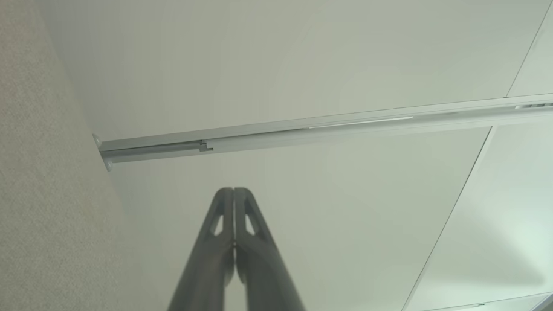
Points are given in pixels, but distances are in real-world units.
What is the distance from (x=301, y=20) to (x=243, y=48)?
11.6 cm

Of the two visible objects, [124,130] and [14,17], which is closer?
[14,17]

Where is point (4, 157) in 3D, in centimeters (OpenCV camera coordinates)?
(-19.3, 0.1, 18.6)

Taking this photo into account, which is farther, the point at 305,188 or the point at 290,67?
the point at 305,188

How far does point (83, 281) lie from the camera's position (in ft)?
0.897

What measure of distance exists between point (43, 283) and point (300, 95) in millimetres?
544

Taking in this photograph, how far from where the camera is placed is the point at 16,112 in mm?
203

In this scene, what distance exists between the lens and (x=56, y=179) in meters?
0.249

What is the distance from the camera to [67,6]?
1.530 ft

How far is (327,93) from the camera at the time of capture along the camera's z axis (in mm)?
655

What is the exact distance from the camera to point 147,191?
2.463ft

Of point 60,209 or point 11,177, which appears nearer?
point 11,177

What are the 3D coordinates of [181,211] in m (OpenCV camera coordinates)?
(-0.266, 0.157, 0.809)

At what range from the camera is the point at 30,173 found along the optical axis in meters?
0.212

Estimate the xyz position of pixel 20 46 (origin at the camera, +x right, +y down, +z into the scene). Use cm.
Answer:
(-21.4, -9.3, 22.0)

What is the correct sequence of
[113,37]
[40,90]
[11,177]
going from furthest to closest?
1. [113,37]
2. [40,90]
3. [11,177]

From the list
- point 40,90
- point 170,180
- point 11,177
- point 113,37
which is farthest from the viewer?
point 170,180

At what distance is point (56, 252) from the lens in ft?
0.765

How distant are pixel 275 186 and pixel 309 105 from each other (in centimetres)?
24.4

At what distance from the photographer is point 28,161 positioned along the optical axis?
21.2 cm

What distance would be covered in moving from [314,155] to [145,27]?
1.531 ft

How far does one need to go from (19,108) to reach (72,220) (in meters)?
0.118

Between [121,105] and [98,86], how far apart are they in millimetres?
57
